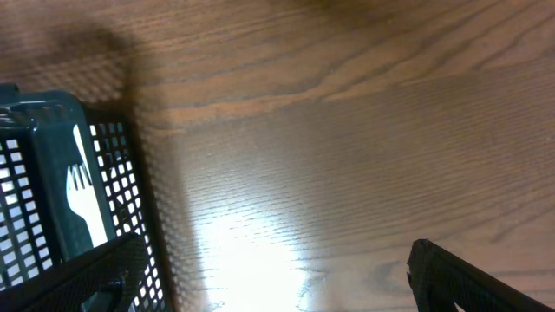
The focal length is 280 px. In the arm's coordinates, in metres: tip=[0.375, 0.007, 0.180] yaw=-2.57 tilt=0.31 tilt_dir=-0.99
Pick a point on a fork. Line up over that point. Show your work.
Fork: pixel (80, 190)
Where the gripper would land: (276, 166)
Offset right in the image: about -0.195 m
Offset up in the image: about -0.023 m
Image right, in the arm's axes = (cos(yaw), sin(yaw)) = (cos(-2.57), sin(-2.57)) = (-0.841, -0.541)
Image up, in the arm's axes = (-sin(yaw), cos(yaw)) = (0.541, -0.841)
Move = offset right * image right + offset up * image up = -0.195 * (-0.841, -0.541) + (-0.023) * (0.541, -0.841) = (0.152, 0.125) m
Goal = tip + move = (0.375, 0.007) + (0.152, 0.125) = (0.527, 0.132) m
Distance to move = sqrt(0.152^2 + 0.125^2) = 0.197 m
Lined up before the move (within 0.02 m)? 0.197 >= 0.02, so no
